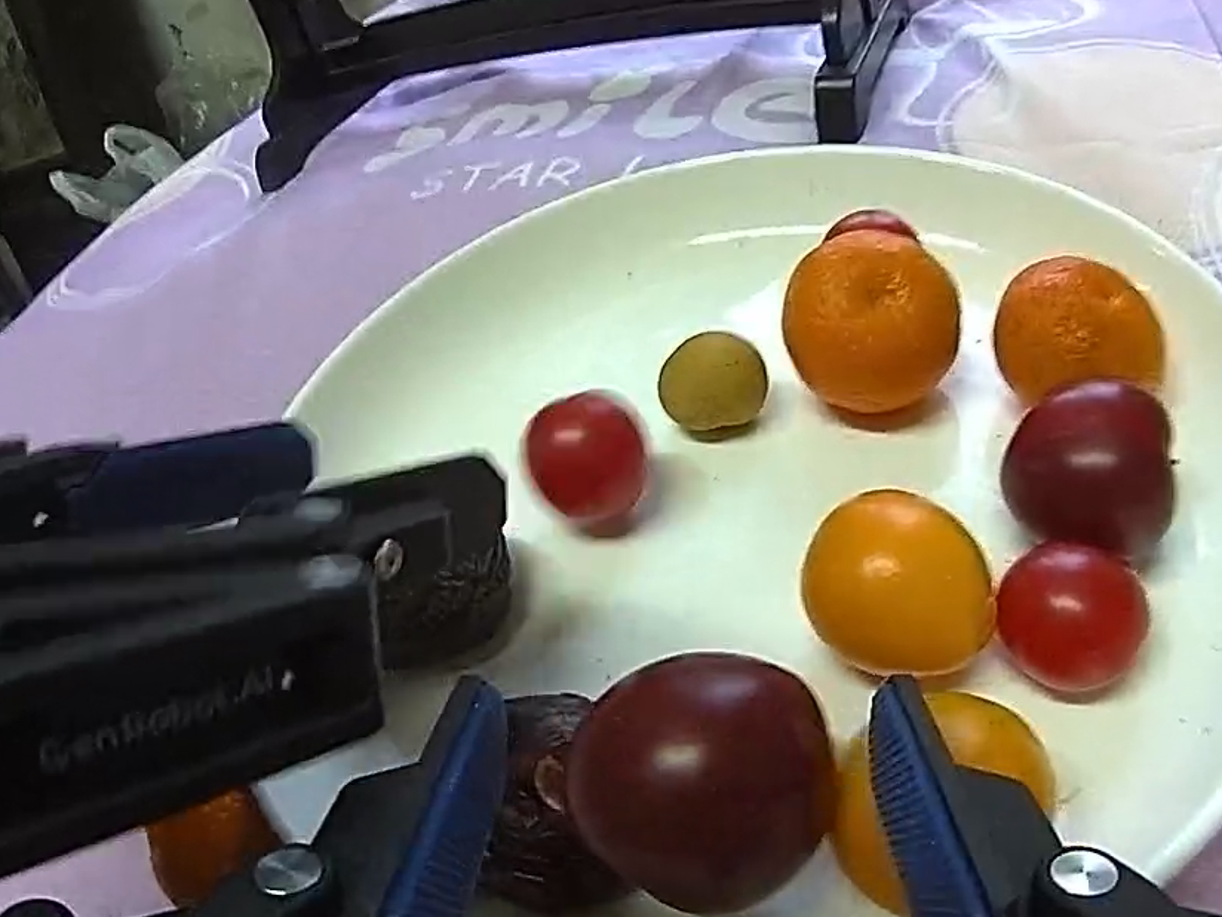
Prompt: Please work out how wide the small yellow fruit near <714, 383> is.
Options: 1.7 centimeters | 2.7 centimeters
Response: 2.7 centimeters

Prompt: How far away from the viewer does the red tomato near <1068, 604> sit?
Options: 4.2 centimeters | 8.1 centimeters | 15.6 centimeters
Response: 15.6 centimeters

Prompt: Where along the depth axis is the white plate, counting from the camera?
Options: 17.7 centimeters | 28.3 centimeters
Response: 28.3 centimeters

